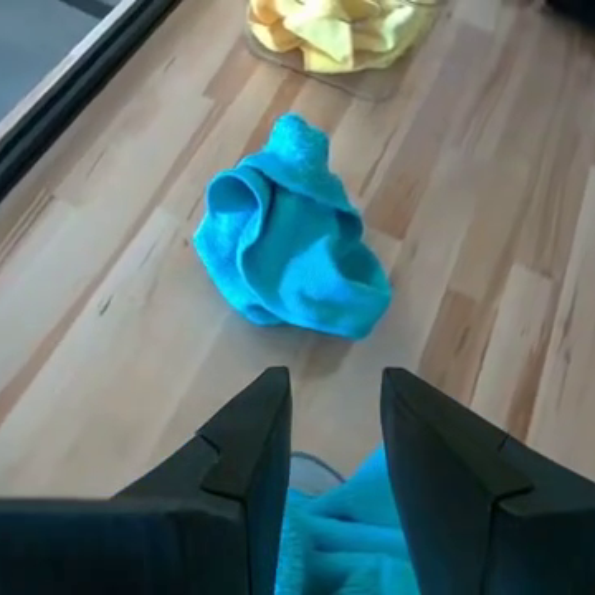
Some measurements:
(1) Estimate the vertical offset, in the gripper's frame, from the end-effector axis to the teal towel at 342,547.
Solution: Down by 12.7 centimeters.
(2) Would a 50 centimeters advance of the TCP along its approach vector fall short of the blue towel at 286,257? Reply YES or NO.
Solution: NO.
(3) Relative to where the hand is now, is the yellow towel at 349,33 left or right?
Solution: Right.
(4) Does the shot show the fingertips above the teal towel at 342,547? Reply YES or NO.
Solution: YES.
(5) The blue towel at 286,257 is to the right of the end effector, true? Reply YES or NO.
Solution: NO.
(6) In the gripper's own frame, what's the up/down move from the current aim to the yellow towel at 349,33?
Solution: Up by 11.3 centimeters.
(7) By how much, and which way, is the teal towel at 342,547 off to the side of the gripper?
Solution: Right by 1.2 centimeters.
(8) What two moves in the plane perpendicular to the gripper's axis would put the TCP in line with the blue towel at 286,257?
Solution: Left by 1.5 centimeters, down by 3.4 centimeters.
